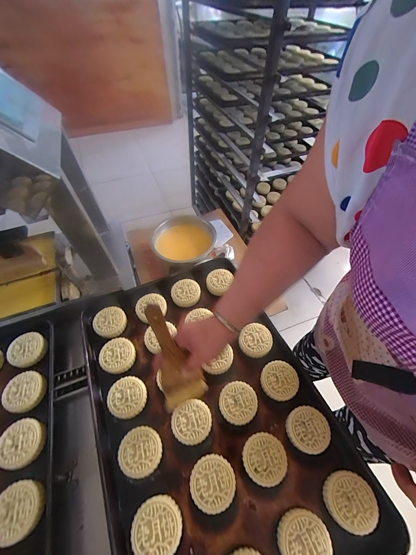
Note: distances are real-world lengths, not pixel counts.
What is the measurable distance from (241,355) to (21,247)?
56.7 cm

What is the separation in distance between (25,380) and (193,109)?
147.7 cm

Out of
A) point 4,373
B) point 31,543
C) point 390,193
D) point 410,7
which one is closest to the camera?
point 410,7

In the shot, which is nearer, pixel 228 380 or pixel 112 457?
pixel 112 457

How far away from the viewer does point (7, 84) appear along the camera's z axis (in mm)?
452

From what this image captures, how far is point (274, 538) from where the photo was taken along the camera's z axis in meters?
0.358

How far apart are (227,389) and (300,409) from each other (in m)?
0.137

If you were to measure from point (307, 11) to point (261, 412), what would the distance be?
1674 millimetres

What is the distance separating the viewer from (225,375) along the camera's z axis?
493 millimetres

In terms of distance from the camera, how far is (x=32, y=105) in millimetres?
482

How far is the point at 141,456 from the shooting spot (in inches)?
15.75

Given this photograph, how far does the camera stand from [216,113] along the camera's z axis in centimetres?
116.1

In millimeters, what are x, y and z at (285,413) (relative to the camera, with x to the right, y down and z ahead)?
(146, 257, 452)

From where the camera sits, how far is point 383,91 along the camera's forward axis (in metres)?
0.171

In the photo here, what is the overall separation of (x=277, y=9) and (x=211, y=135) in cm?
73.0

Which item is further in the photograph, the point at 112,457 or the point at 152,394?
the point at 152,394

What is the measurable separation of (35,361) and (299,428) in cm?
54.3

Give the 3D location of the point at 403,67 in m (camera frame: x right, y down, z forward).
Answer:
(0.128, -0.138, 0.157)

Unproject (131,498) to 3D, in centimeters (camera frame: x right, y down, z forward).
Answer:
(-12.3, 35.3, 38.2)

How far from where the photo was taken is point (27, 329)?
0.556 m

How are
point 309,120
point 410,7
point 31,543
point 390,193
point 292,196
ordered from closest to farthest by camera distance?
point 410,7 < point 390,193 < point 292,196 < point 31,543 < point 309,120

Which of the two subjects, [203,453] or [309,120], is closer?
[203,453]

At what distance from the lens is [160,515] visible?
358mm
